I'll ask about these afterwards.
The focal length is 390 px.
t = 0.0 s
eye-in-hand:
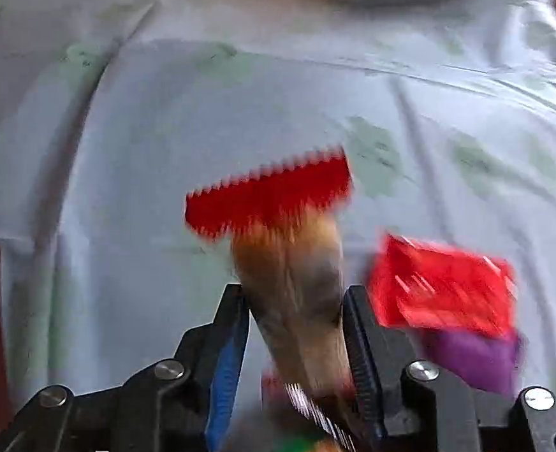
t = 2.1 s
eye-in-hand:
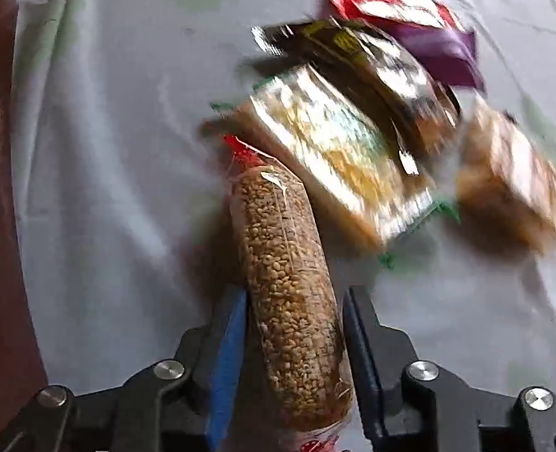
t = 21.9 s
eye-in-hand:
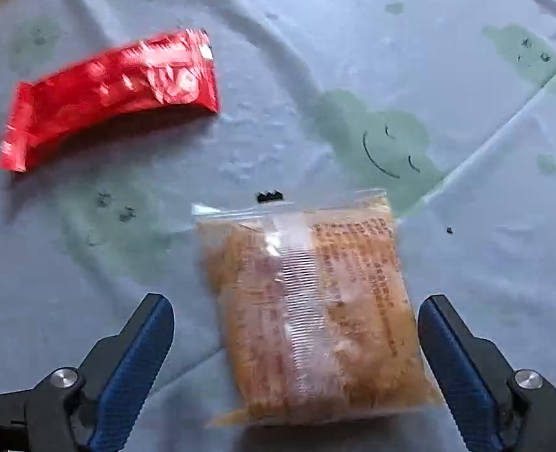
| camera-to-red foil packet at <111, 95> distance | 0.171 m |
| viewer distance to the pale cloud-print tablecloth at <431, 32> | 0.192 m |
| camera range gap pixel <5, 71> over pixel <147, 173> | 0.037 m |
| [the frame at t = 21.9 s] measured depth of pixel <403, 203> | 0.153 m |
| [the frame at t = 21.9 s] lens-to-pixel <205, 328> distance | 0.140 m |
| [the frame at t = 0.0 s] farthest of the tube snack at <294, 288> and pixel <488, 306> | pixel <488, 306> |
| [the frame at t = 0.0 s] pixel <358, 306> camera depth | 0.104 m |
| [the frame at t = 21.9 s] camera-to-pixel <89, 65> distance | 0.180 m |
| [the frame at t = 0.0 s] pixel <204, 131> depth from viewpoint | 0.248 m |
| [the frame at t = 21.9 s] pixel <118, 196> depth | 0.165 m |
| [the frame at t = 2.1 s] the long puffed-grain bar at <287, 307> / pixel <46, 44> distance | 0.195 m |
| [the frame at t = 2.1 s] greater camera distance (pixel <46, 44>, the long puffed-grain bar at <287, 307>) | pixel <46, 44> |
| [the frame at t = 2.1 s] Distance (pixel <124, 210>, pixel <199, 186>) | 0.033 m |
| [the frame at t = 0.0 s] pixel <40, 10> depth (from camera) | 0.309 m |
